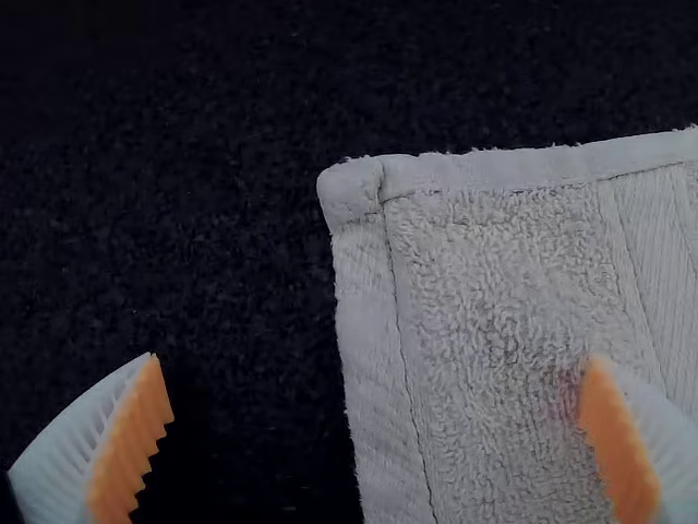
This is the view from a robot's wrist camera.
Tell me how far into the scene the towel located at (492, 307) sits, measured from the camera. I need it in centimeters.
11.6 cm

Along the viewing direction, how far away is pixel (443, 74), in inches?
5.2 in

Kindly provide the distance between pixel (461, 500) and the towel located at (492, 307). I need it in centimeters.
3.8 cm

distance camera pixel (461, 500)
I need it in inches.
4.2 in

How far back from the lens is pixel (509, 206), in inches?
4.8 in

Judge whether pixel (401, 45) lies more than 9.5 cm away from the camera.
Yes

